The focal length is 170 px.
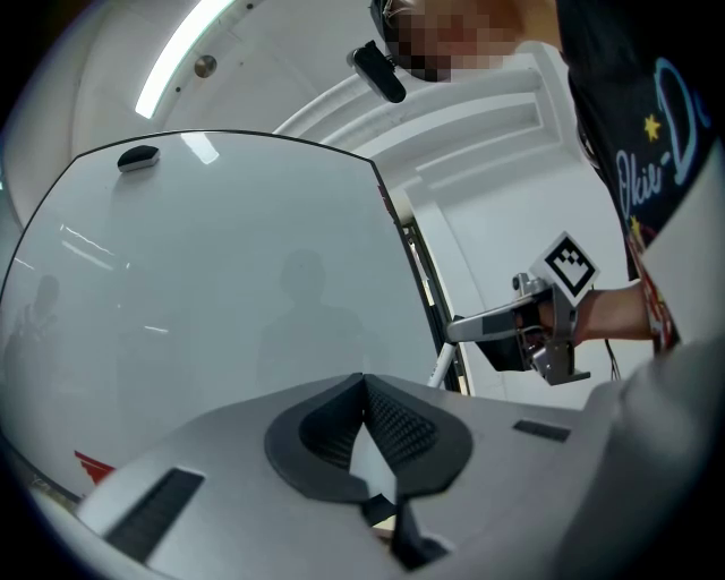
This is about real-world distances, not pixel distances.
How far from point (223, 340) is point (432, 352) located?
1.219 ft

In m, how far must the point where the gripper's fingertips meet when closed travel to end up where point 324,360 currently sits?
0.158

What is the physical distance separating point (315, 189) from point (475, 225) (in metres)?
0.671

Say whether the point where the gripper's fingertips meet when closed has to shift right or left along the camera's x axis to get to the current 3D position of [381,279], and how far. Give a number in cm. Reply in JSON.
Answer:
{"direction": "right", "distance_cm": 3.0}

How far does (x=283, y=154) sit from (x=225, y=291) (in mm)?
412

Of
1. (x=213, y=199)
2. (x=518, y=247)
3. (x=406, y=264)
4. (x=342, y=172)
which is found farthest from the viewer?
(x=518, y=247)

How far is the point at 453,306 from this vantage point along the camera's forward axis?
1.921 ft

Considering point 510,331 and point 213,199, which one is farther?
point 213,199

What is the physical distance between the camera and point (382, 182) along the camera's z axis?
52.0cm

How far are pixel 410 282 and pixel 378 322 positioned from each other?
13.5cm

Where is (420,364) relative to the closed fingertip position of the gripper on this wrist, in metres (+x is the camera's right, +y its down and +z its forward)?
(0.107, 0.094, 0.204)

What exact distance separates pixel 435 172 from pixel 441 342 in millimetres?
895

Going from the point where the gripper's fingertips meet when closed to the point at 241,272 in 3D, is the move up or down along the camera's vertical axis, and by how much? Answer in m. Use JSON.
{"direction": "up", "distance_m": 0.081}

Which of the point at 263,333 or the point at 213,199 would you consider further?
the point at 213,199

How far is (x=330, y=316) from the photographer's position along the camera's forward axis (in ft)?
0.899

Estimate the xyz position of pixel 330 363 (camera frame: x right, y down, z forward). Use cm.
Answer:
(-4.9, 11.1, 24.5)

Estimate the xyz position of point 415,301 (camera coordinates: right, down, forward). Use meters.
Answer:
(0.117, 0.027, 0.370)

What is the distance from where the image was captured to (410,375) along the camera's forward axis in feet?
0.965

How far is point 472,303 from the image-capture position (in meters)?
0.558

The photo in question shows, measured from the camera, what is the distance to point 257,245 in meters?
0.261

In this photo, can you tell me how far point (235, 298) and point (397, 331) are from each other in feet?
0.924

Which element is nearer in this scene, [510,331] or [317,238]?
[510,331]

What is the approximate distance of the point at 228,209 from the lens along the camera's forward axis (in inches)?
10.05

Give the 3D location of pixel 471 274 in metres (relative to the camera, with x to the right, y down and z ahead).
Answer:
(0.436, -0.061, 0.614)

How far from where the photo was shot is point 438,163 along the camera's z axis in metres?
0.783

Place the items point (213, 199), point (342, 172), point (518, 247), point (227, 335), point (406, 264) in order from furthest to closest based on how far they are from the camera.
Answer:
1. point (518, 247)
2. point (342, 172)
3. point (406, 264)
4. point (213, 199)
5. point (227, 335)

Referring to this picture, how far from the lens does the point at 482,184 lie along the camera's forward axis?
2.184 feet
